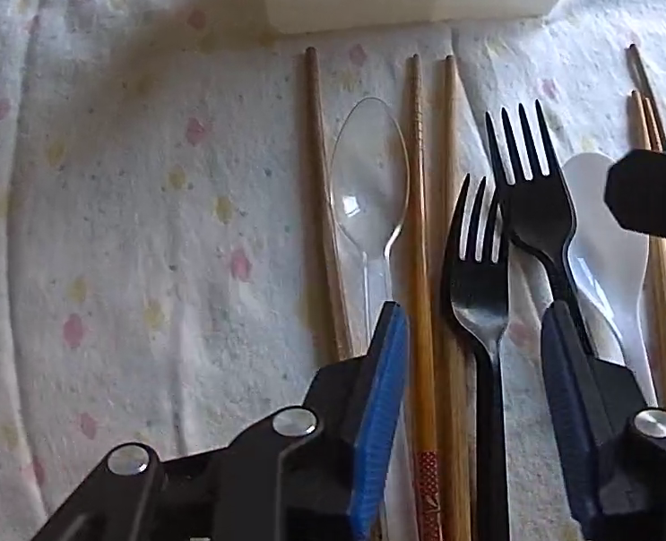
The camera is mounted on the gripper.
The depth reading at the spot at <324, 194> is 7 in.
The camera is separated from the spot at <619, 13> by 9 in.
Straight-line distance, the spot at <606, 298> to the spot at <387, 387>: 5 in.
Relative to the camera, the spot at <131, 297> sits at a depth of 7 in.
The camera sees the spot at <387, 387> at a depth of 4 in.
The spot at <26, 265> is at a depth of 7 in.
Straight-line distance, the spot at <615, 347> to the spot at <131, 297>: 7 in.
